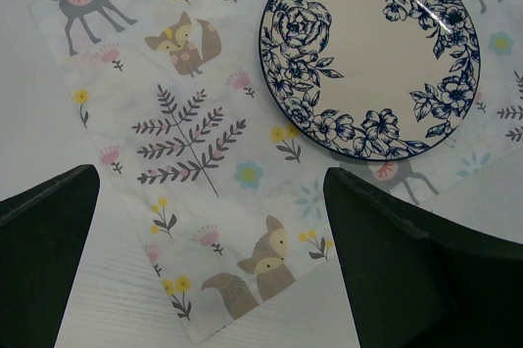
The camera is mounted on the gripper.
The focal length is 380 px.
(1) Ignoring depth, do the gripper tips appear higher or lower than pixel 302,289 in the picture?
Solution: higher
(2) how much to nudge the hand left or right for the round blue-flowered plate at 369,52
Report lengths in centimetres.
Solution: right 14.8 cm
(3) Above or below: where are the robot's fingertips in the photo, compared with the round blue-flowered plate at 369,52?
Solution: below
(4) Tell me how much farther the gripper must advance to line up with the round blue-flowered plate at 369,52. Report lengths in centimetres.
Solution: 21.8 cm
